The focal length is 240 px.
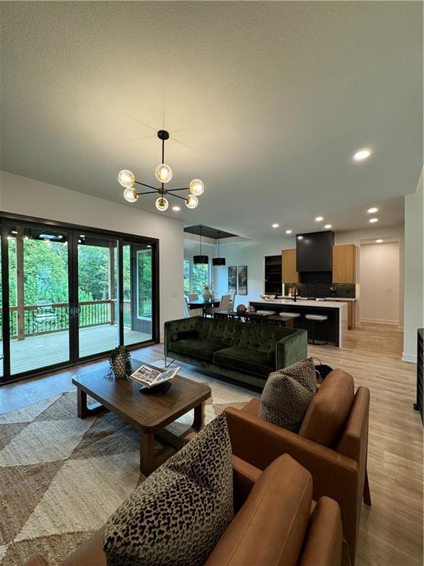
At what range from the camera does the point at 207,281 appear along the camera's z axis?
1045 centimetres

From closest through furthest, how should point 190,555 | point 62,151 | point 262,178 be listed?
point 190,555 < point 62,151 < point 262,178

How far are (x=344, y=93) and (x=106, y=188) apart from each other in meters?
3.41

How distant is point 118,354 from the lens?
2.51 meters

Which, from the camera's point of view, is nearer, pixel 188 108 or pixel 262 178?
pixel 188 108

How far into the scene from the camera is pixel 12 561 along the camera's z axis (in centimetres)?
124

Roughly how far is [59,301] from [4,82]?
2916 mm

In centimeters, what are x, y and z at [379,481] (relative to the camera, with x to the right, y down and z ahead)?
(121, 144, 174)

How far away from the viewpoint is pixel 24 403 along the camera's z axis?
279 cm

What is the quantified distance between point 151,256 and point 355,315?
5.99 m

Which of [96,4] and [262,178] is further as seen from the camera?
[262,178]

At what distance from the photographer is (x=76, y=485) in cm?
170

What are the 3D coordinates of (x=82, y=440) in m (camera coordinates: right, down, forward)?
(-1.16, 1.41, 2.15)

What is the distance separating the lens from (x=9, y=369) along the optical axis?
337cm

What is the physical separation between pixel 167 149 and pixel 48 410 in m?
3.19

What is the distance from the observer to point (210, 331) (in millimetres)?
4016

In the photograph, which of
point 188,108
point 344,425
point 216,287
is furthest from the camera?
point 216,287

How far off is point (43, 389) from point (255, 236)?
6.84 meters

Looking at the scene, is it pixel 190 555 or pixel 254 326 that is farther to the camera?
pixel 254 326

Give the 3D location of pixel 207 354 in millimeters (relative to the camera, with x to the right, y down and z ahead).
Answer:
(-67, 1002, 3385)

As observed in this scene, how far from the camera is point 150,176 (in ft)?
11.3

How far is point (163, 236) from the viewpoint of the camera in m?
5.54

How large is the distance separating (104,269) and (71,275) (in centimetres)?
68
